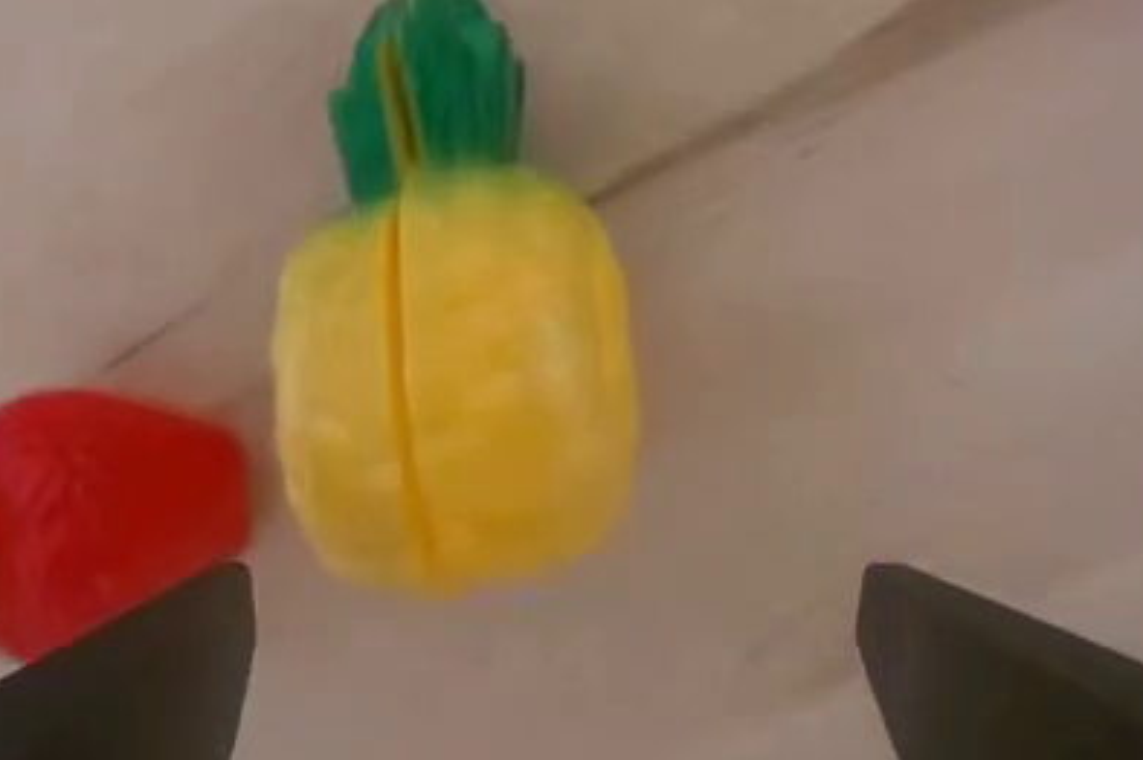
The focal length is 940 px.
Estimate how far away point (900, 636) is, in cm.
9.8
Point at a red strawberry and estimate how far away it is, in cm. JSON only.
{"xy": [100, 520], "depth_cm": 12.9}
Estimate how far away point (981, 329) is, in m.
0.15
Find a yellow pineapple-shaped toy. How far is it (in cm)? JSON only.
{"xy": [454, 366], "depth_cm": 10.7}
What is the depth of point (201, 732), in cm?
8.9
